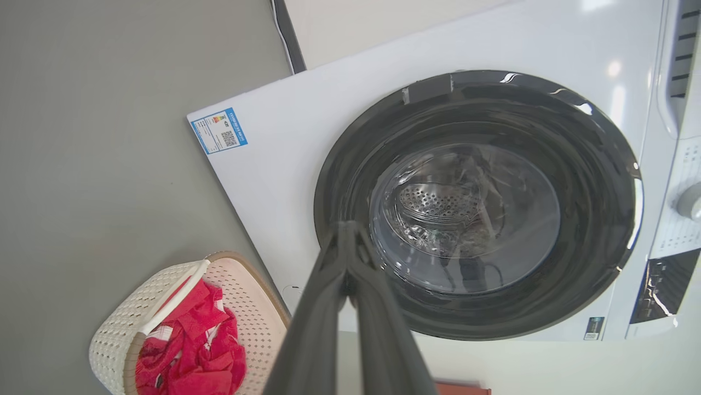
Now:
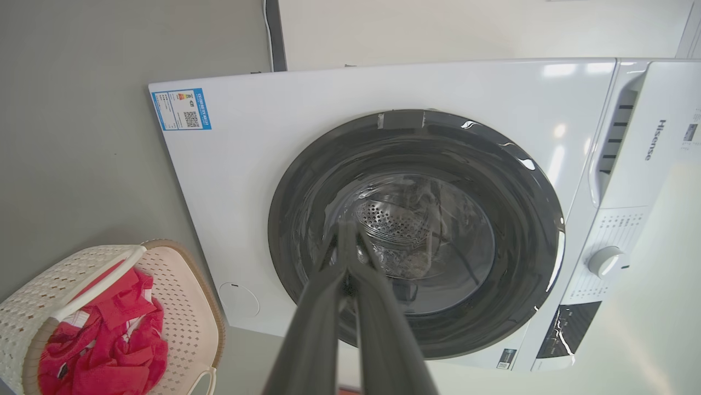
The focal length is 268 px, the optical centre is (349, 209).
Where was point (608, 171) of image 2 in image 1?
[682, 95]
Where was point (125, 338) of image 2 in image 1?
[206, 346]
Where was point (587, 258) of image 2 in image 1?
[674, 200]
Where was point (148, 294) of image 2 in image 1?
[220, 305]
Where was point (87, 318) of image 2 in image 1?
[171, 331]
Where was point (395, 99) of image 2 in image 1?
[419, 69]
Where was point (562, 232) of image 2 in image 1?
[638, 179]
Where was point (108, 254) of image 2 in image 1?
[179, 272]
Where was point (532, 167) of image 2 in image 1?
[591, 111]
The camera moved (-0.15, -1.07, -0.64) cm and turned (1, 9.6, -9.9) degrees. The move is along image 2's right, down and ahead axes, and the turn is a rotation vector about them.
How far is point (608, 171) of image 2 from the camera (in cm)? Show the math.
Same point in image 1: (682, 95)
Lens distortion: too large to triangulate
Estimated depth ≈ 39.4 cm
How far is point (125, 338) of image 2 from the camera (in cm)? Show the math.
Same point in image 1: (206, 346)
Lens distortion: too large to triangulate
Estimated depth ≈ 39.9 cm
